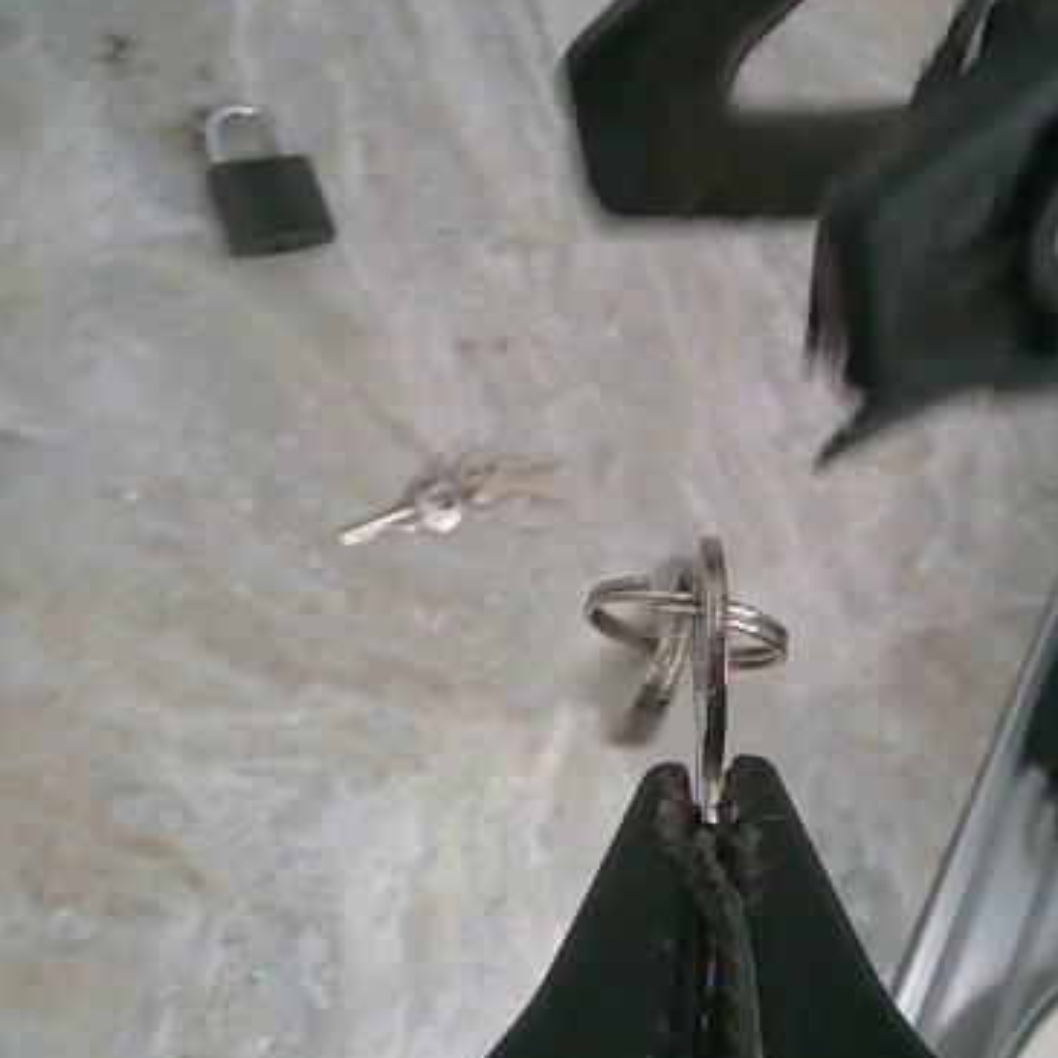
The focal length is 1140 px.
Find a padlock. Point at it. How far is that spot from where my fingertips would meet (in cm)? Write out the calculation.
Where the fingertips would meet: pixel (705, 825), depth ≈ 9.6 cm
Padlock: pixel (271, 204), depth ≈ 34.8 cm
Forward = object depth - fingertip depth = 34.8 - 9.6 = 25.2 cm
Right of the fingertips ≈ -13.0 cm
Down from the fingertips ≈ -10.4 cm
Distance = sqrt(forward^2 + right^2 + down^2) = sqrt(25.2^2 + (-13.0)^2 + (-10.4)^2) = 30.2 cm
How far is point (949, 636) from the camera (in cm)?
45.0
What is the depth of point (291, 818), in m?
0.30
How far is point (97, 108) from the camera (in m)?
0.34
